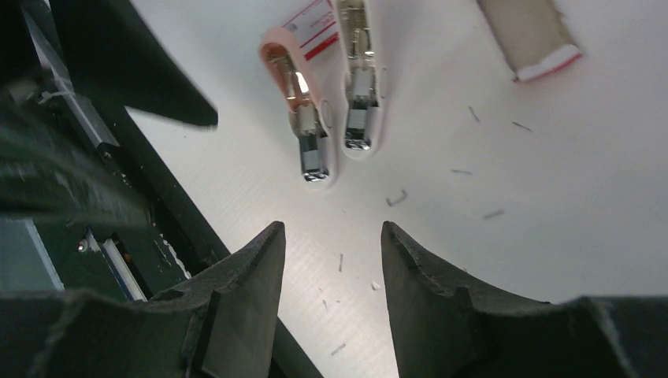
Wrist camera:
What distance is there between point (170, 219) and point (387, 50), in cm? 23.4 cm
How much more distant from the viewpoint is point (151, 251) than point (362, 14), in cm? 9.8 cm
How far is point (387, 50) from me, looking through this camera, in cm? 25.1 cm
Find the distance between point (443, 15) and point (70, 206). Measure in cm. 24.8 cm
